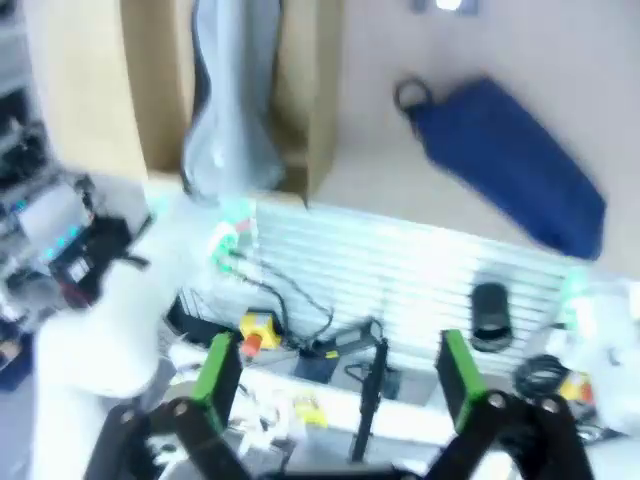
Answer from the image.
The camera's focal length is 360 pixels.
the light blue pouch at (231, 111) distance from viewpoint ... 24.4 centimetres
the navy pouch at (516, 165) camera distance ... 24.3 centimetres
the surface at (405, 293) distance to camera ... 66.3 centimetres
